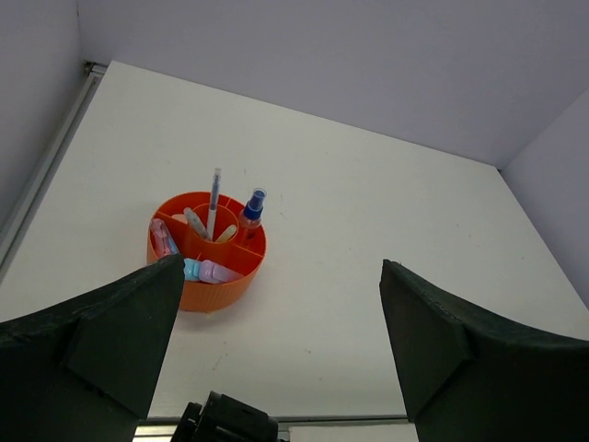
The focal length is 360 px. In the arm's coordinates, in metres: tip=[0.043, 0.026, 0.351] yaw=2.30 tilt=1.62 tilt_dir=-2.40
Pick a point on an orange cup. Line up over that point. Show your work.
Orange cup: pixel (201, 296)
Where the gripper would land: (176, 441)
Offset right in the image ≈ -0.010 m, after correcting for the viewing angle (in raw pixels, the point is right of the landing spot)
Offset up in the image ≈ 0.140 m
Image right, in the arm's axes = (cos(yaw), sin(yaw)) = (cos(2.30), sin(2.30)) = (-0.666, 0.746)
Image up, in the arm's axes = (-sin(yaw), cos(yaw)) = (-0.746, -0.666)
Move = offset right * image right + offset up * image up = -0.010 * (-0.666, 0.746) + 0.140 * (-0.746, -0.666) = (-0.098, -0.101) m
Target = tip + move = (0.043, 0.026) + (-0.098, -0.101) = (-0.055, -0.075) m
Length of the move = sqrt((-0.098)^2 + (-0.101)^2) = 0.141 m
Lined up before the move (within 0.02 m)? 0.141 >= 0.02, so no
